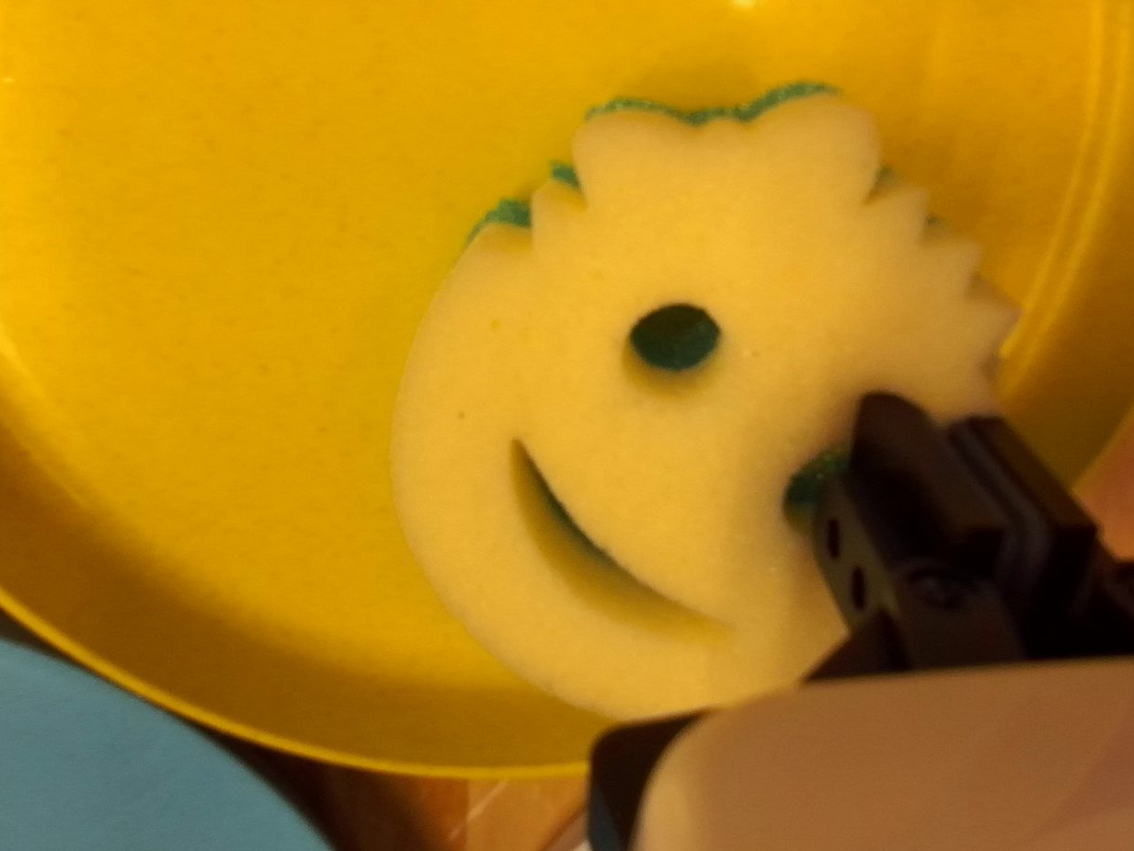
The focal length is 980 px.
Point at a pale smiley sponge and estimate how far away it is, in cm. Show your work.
Pixel: (721, 283)
Edge pixels: (505, 664), (869, 117)
Size in the image = sqrt((869 - 505)^2 + (664 - 117)^2) = 657 px
Real size ≈ 10.2 cm
Depth = focal length * real size / size in the image = 980 * 10.2 / 657 = 15.2 cm
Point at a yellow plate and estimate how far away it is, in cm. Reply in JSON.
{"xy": [101, 208], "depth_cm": 17.0}
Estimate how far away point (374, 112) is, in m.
0.170
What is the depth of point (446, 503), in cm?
15.9
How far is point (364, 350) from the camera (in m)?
0.186
